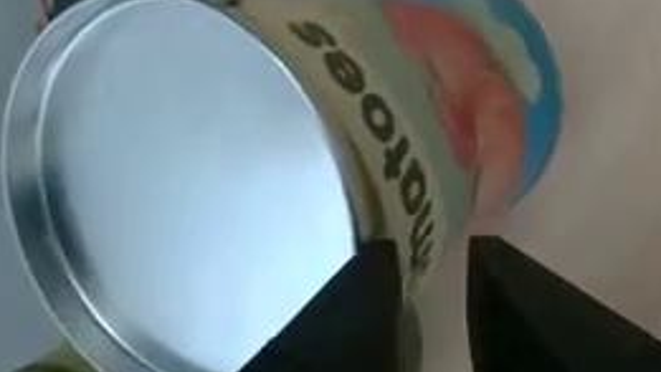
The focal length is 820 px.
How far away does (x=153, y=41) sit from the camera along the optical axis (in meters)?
0.132

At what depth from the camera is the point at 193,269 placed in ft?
0.475

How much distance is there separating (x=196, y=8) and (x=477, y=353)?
6.7cm

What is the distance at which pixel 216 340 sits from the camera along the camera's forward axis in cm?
14.7

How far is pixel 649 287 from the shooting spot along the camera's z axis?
19.3cm

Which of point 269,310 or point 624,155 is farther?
point 624,155

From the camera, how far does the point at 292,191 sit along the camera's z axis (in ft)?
0.423

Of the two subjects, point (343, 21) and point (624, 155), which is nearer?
point (343, 21)

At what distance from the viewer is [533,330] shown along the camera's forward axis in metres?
0.077

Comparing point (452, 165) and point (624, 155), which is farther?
point (624, 155)

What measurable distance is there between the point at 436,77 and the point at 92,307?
0.256ft

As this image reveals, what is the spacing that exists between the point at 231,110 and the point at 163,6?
0.020m

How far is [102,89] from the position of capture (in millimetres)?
140

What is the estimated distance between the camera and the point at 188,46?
12.9cm

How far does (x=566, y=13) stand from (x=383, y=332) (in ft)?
0.416

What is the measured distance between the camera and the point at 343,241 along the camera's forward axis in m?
0.126

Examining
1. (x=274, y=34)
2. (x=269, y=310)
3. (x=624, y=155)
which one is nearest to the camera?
(x=274, y=34)

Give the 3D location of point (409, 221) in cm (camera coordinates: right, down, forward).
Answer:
(1.2, 0.5, 12.8)

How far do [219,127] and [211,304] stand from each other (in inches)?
1.29

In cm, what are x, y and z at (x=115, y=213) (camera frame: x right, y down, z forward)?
(-3.9, 0.5, 15.0)

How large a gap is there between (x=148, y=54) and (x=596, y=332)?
3.38 inches

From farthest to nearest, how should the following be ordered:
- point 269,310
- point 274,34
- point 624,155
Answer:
point 624,155 → point 269,310 → point 274,34

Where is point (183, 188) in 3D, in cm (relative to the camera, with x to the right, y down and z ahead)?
(-2.5, 0.0, 14.1)
